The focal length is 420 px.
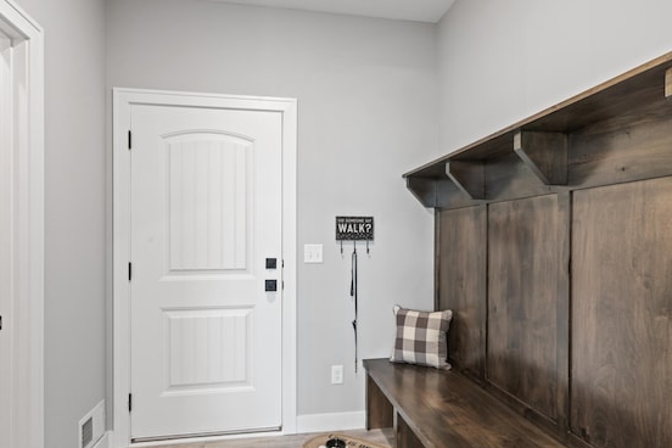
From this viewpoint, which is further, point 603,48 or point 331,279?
point 331,279

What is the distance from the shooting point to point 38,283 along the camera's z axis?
5.69 ft

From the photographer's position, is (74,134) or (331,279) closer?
(74,134)

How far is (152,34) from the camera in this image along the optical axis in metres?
2.58

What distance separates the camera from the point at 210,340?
102 inches

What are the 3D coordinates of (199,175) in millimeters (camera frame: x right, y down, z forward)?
(-858, -299, 2610)

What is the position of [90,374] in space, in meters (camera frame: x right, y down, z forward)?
(-1.34, 0.82, 2.24)

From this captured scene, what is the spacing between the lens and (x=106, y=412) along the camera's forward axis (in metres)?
2.45

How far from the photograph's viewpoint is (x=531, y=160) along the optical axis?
1595mm

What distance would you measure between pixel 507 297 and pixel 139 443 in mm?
2303

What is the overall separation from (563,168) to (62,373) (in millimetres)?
2373

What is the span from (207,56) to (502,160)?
1870 millimetres

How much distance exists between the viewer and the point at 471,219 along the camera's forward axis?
2423mm

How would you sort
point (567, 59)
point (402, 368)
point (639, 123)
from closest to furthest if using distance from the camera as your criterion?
1. point (639, 123)
2. point (567, 59)
3. point (402, 368)

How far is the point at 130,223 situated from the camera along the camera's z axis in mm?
2523

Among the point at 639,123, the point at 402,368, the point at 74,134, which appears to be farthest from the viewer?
the point at 402,368

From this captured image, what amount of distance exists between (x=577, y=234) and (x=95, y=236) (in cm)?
241

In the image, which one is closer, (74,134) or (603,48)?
(603,48)

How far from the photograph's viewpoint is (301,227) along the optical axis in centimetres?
272

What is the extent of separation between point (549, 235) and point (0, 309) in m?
2.28

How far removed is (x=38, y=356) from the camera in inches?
67.4

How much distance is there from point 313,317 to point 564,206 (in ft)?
5.38

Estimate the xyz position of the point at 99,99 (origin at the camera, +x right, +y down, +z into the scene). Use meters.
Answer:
(-1.38, -0.72, 2.44)
